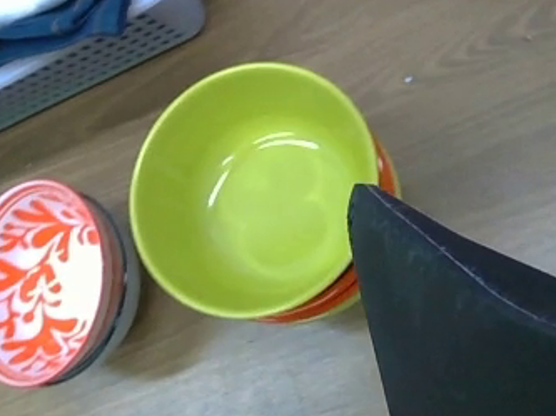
Operator: from the fingertips, is the lime-yellow bowl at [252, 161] under 3.3 inches away
Write 1 for yes and 0 for no.
Robot: 0
